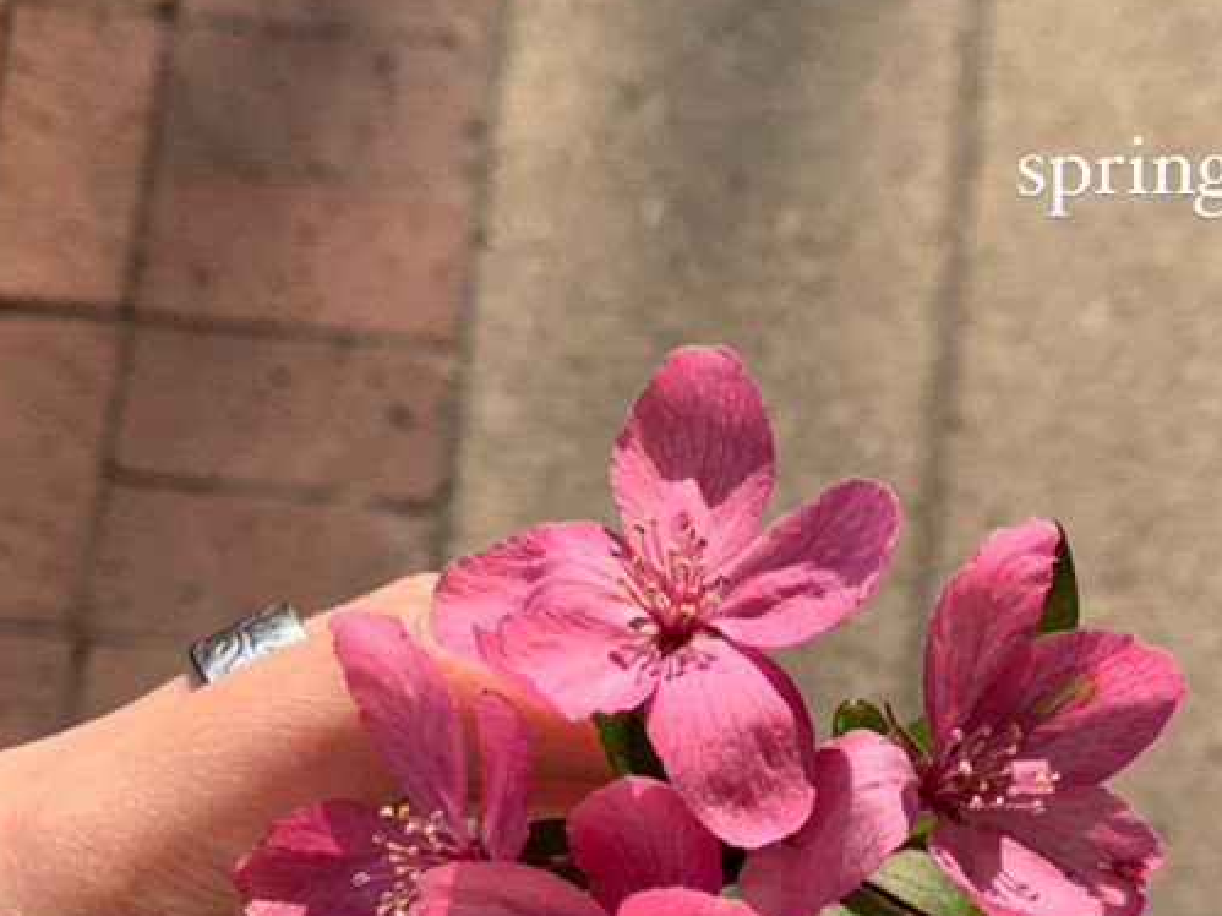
How long is the flower petal at <405, 711>?
approximately 3 centimetres

distance from the flower petal at <405, 711> to the bouquet of pink flowers at <733, 831>?
approximately 4 centimetres

Estimate the camera's range to the bouquet of pink flowers at <733, 831>.
approximately 39 centimetres

